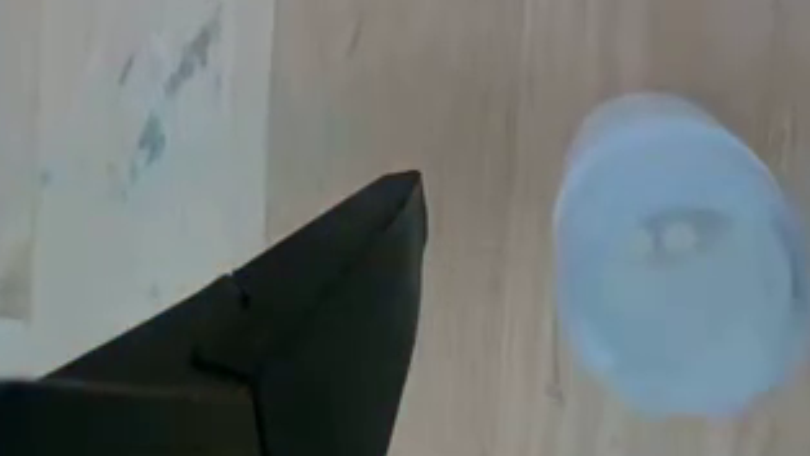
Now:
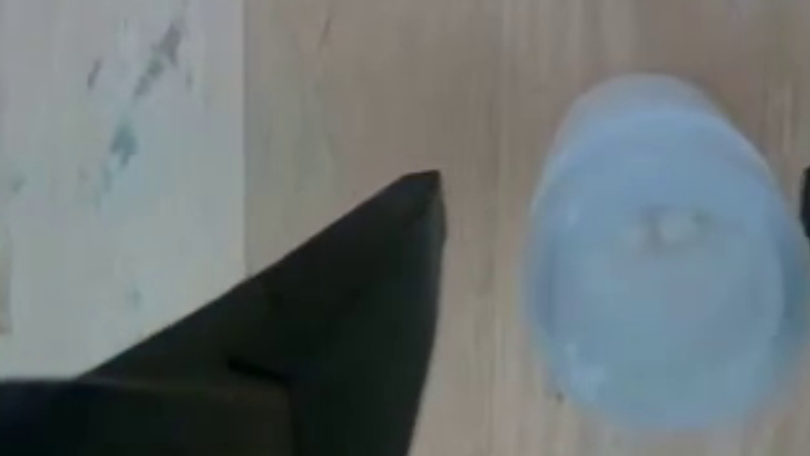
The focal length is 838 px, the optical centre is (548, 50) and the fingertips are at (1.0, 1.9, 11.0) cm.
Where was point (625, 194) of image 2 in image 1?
[642, 199]
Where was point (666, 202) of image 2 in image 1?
[681, 206]
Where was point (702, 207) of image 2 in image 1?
[714, 212]
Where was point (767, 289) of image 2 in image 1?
[775, 288]
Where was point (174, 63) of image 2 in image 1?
[204, 64]
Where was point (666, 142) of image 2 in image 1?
[681, 152]
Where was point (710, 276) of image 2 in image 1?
[720, 275]
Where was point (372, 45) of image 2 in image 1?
[398, 53]
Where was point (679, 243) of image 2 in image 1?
[698, 242]
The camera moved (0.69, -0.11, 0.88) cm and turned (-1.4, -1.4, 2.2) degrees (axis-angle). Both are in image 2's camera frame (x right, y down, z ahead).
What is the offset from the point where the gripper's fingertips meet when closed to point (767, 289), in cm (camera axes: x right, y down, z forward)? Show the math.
In image 1: (775, 288)
Lens distortion: small
Without the rotation = (775, 288) rotated by (1.4, 1.4, -2.2) degrees = (804, 258)
Shift in x = 804 - 767 = 37 px
Pixels from centre = 804 - 548 = 256 px
Depth = (focal length * move right - pixels from centre * move ahead) / shift = (838 * 0.69 - 256 * 0.88) / 37 = (578.22 - 225.28) / 37 = 352.94 / 37 = 9.5 cm
Right of the camera = (x - centre x) * depth / focal length = (767 - 548) * 9.5 / 838 = 2.5 cm
Down from the camera = (y - centre y) * depth / focal length = (289 - 50) * 9.5 / 838 = 2.7 cm
From the fingertips = (right, down, depth) - fingertips = (2.5, 2.7, 9.5) - (1.0, 1.9, 11.0) = (1.5, 0.8, -1.5) cm
If I closed now, would that point be between the fingertips? yes
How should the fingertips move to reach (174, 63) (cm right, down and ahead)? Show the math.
In image 1: (204, 64)
Lens distortion: small
Without the rotation = (204, 64) rotated by (1.4, 1.4, -2.2) degrees = (228, 56)
Shift in x = 228 - 174 = 54 px
Pixels from centre = 228 - 548 = -320 px
Depth = (focal length * move right - pixels from centre * move ahead) / shift = (838 * 0.69 - (-320) * 0.88) / 54 = (578.22 - (-281.6)) / 54 = 859.82 / 54 = 15.9 cm
Right of the camera = (x - centre x) * depth / focal length = (174 - 548) * 15.9 / 838 = -7.1 cm
Down from the camera = (y - centre y) * depth / focal length = (63 - 50) * 15.9 / 838 = 0.2 cm
From the fingertips = (right, down, depth) - fingertips = (-7.1, 0.2, 15.9) - (1.0, 1.9, 11.0) = (-8.1, -1.7, 4.9) cm
If I closed now, would that point be between the fingertips? no
